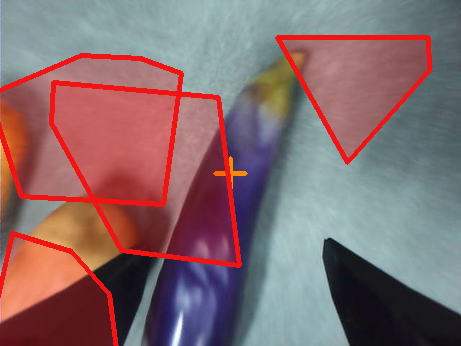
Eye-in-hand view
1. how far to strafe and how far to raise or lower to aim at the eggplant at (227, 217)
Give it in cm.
0.5 centimetres to the left, 0.1 centimetres up
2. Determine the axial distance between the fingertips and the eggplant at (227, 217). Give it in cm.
2.3 centimetres
